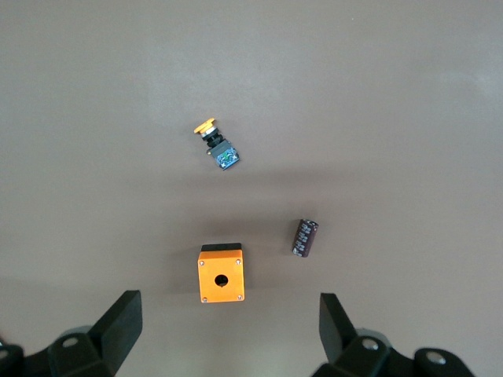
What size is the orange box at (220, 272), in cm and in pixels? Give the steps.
True size ≈ 9.5 cm
Edges: (219, 244), (222, 300)
Size in the image = √((222 − 219)² + (300 − 244)²) = 56 px
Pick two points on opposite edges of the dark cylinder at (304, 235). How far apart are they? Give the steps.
True size ≈ 6.8 cm
Edges: (298, 255), (310, 220)
Size in the image = √((310 − 298)² + (255 − 220)²) = 37 px
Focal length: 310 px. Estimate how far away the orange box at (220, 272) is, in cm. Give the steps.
Distance = focal length × true size / size in the image = 310 × 9.5 / 56 = 52.6 cm
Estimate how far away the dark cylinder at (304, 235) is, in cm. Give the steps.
Distance = focal length × true size / size in the image = 310 × 6.8 / 37 = 57.0 cm
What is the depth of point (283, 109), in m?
0.502
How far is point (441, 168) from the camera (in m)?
0.539
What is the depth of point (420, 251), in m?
0.572
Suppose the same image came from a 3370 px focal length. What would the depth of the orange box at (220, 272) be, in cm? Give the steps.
Distance = focal length × true size / size in the image = 3370 × 9.5 / 56 = 571.7 cm
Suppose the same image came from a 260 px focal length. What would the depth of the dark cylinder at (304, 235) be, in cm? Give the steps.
Distance = focal length × true size / size in the image = 260 × 6.8 / 37 = 47.8 cm
